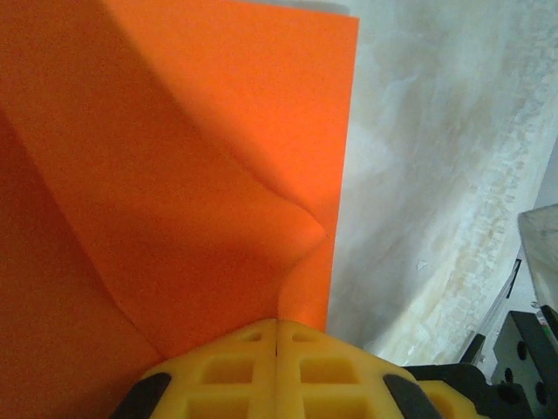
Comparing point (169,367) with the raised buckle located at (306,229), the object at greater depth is the raised buckle located at (306,229).
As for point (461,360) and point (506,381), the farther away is point (461,360).
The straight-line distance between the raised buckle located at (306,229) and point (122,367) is 5.3 cm.
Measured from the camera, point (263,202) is 7.8 cm away.
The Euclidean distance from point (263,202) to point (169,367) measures 3.9 cm.
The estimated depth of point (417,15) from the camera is 10.2 cm.
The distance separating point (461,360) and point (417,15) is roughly 43.3 cm.
